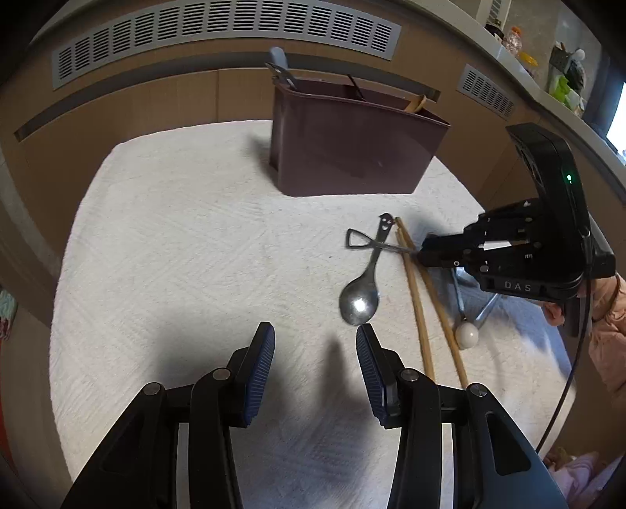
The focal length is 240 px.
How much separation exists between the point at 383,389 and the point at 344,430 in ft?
0.246

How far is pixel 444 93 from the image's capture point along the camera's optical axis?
37.1 cm

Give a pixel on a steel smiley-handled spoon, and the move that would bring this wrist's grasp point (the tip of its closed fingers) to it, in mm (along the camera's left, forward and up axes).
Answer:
[362, 291], offset (-36, 44, 15)

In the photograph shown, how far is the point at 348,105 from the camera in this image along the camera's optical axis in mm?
163

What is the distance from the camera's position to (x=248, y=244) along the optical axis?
0.613 ft

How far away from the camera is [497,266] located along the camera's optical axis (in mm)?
135

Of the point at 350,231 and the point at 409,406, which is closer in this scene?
the point at 409,406

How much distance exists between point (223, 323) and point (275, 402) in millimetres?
60

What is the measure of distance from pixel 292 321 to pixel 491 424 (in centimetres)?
13.1

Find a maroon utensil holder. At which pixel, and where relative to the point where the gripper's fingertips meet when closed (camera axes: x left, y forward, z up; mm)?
(353, 144), offset (-36, 67, 144)

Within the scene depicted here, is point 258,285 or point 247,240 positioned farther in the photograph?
point 247,240

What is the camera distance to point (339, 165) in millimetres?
215

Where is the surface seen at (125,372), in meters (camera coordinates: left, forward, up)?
(0.122, 0.108, -0.070)

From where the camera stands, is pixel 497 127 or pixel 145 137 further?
pixel 497 127

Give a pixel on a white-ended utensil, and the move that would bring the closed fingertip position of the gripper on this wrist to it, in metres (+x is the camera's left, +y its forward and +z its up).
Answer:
(466, 333), offset (-0.121, 0.028, -0.020)

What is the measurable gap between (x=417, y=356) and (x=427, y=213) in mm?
179

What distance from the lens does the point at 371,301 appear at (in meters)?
0.172

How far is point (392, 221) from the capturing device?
24.0 cm

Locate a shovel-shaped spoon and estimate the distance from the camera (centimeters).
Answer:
(360, 240), 21.4 centimeters

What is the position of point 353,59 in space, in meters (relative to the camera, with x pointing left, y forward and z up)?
(-0.066, 0.291, 0.345)

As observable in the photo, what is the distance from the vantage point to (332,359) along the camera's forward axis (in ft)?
0.480

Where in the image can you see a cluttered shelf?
[548, 65]

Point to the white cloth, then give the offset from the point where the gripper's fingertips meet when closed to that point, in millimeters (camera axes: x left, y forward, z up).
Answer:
(177, 255), offset (108, 37, 42)
